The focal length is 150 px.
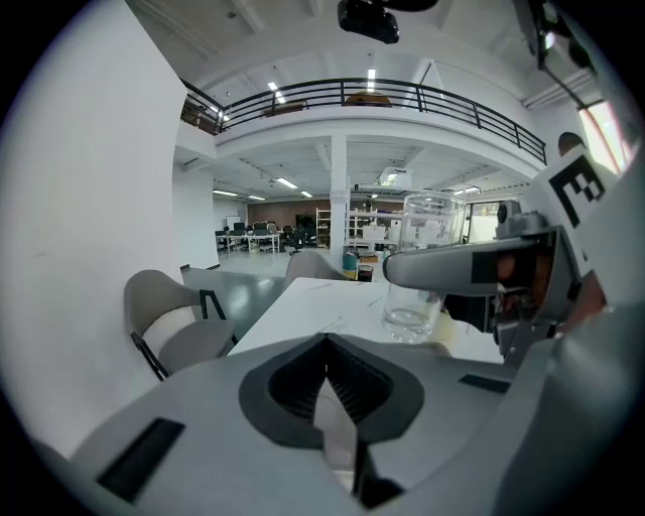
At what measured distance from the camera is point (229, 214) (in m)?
5.199

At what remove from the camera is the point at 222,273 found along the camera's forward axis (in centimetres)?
307.5

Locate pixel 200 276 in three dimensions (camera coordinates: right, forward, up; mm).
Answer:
(-2630, 2797, -421)

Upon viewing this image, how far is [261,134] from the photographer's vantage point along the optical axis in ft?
6.885

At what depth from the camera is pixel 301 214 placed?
215.20 inches

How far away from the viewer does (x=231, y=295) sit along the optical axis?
2.176 meters

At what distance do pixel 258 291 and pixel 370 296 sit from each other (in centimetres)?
223.3

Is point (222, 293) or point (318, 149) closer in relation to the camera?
point (222, 293)

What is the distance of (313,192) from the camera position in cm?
517.8

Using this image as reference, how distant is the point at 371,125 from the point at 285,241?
4.554m

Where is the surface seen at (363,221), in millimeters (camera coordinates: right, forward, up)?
(1347, 4741, 1162)

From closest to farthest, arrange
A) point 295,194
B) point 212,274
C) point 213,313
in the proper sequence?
point 213,313 → point 212,274 → point 295,194

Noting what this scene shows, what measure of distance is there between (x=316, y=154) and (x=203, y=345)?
3740 millimetres

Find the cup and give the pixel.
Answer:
[411,314]

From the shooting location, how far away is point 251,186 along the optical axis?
504.5 cm

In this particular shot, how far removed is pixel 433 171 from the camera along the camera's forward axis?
132.47 inches

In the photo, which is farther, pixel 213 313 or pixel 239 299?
pixel 239 299

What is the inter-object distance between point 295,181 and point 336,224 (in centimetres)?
365.8
